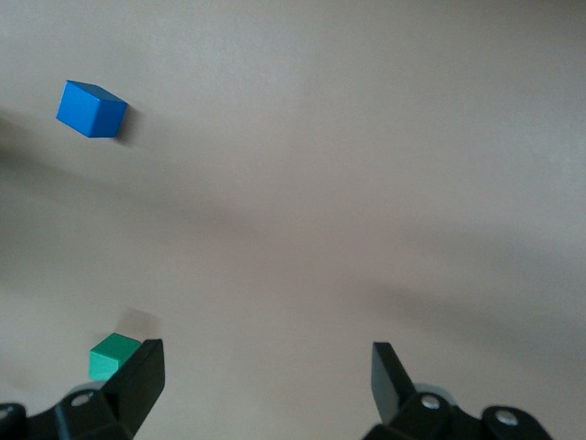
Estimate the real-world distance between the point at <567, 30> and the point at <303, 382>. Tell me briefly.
Somewhere around 514 mm.
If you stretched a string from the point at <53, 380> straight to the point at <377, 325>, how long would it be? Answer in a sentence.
I'd say 554 mm.
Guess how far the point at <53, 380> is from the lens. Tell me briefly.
Around 598 mm.
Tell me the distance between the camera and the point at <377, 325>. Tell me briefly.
About 460 mm.
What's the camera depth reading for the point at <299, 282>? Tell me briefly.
Roughly 466 mm.
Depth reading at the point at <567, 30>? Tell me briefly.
Maybe 348 mm.
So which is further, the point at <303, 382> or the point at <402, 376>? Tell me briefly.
The point at <303, 382>.
